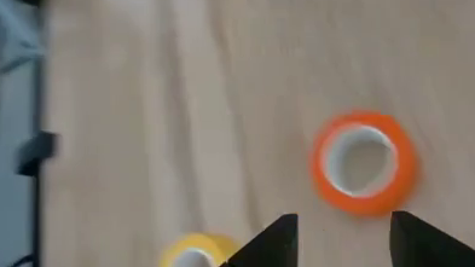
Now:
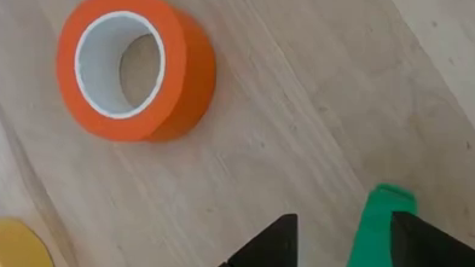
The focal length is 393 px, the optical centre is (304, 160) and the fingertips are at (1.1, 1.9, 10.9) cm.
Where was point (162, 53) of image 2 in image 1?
[392, 158]
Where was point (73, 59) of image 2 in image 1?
[324, 150]
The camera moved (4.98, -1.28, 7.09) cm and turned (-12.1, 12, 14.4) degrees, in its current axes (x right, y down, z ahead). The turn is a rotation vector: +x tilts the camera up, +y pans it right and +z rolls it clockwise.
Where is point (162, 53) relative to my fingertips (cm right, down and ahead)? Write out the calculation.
Match in image 1: (392, 158)
Lens distortion: small
With the camera's turn undone = (392, 158) rotated by (12.1, -12, -14.4) degrees = (296, 63)
Parallax in x = 296 - 162 = 134 px
Pixels from centre = 296 - 304 = -8 px
Depth = (focal length * move right - pixels from centre * move ahead) / parallax = (393 * 4.98 - (-8) * 7.09) / 134 = (1957.14 - (-56.72)) / 134 = 2013.86 / 134 = 15.0 cm
Right of the camera = (x - centre x) * depth / focal length = (162 - 304) * 15.0 / 393 = -5.4 cm
Down from the camera = (y - centre y) * depth / focal length = (53 - 160) * 15.0 / 393 = -4.1 cm
Offset = (right, down, depth) - fingertips = (-5.4, -4.1, 15.0) - (1.1, 1.9, 10.9) = (-6.5, -6.0, 4.1) cm
Between the fingers? no
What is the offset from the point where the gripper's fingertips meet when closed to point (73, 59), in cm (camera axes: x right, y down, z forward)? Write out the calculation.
Match in image 1: (324, 150)
Lens distortion: small
With the camera's turn undone = (324, 150) rotated by (12.1, -12, -14.4) degrees = (227, 71)
Parallax in x = 227 - 73 = 154 px
Pixels from centre = 227 - 304 = -77 px
Depth = (focal length * move right - pixels from centre * move ahead) / parallax = (393 * 4.98 - (-77) * 7.09) / 154 = (1957.14 - (-545.93)) / 154 = 2503.07 / 154 = 16.3 cm
Right of the camera = (x - centre x) * depth / focal length = (73 - 304) * 16.3 / 393 = -9.6 cm
Down from the camera = (y - centre y) * depth / focal length = (59 - 160) * 16.3 / 393 = -4.2 cm
Offset = (right, down, depth) - fingertips = (-9.6, -4.2, 16.3) - (1.1, 1.9, 10.9) = (-10.7, -6.1, 5.4) cm
Between the fingers? no
